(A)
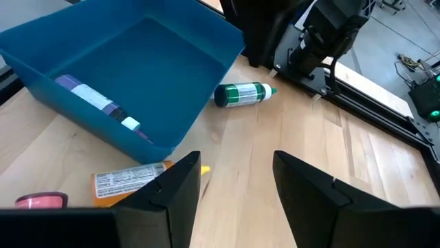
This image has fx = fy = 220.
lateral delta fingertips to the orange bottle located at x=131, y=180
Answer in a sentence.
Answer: Relative to the jaws, the side-to-side position of the orange bottle located at x=131, y=180 is 9.1 cm left.
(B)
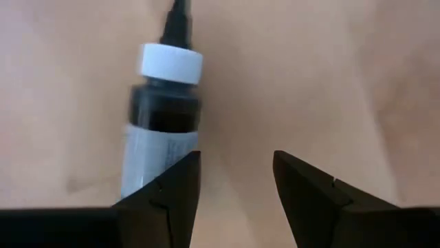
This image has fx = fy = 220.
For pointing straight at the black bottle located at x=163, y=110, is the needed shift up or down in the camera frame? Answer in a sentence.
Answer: For the fingers to point right at the black bottle located at x=163, y=110, the wrist-cam view says move up.
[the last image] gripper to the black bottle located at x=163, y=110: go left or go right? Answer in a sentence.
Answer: To bring the tool in line with the black bottle located at x=163, y=110, nudge it left.
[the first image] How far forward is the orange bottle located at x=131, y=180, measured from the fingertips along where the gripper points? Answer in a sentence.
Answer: Looking down the gripper's axis, the fingertips are behind the orange bottle located at x=131, y=180 by 7.6 cm.
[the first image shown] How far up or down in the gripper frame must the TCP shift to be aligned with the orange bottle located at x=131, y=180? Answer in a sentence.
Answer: The gripper's vertical error to the orange bottle located at x=131, y=180, expressed in its own frame, is 6.5 cm down.
